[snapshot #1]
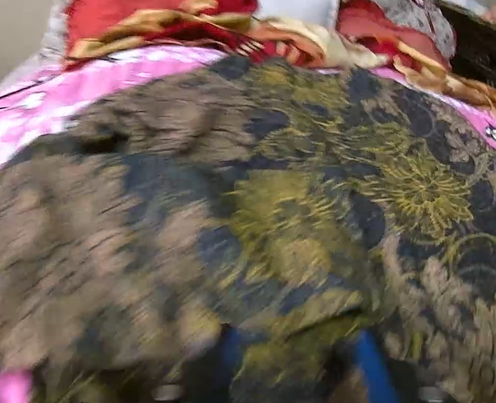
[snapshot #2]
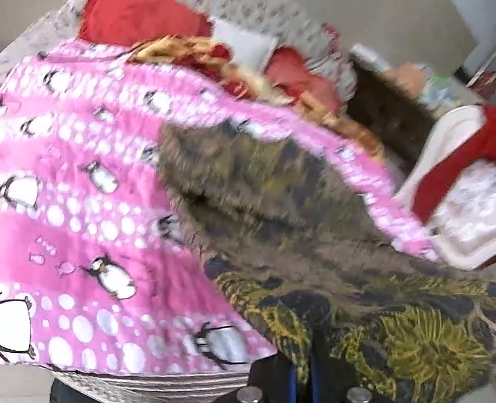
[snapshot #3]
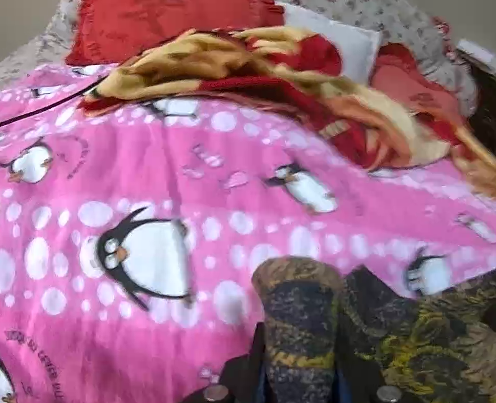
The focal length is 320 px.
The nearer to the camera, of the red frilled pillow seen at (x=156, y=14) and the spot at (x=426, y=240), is the spot at (x=426, y=240).
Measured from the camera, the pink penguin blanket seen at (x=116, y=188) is 17 cm away.
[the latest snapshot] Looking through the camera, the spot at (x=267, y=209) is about 19 cm away.
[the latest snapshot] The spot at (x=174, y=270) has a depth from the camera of 15 cm.
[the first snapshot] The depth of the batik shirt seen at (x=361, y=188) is 21 cm.
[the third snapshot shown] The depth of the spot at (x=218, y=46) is 27 cm.
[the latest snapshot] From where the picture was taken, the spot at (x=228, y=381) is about 8 cm away.
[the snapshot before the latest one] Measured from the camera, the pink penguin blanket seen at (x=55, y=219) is 26 cm away.
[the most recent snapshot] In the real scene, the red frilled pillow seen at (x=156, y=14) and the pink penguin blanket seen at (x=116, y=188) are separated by 49 cm, point to point.
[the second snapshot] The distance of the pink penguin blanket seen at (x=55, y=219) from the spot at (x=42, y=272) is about 6 cm.
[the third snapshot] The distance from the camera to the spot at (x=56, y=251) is 14 cm.
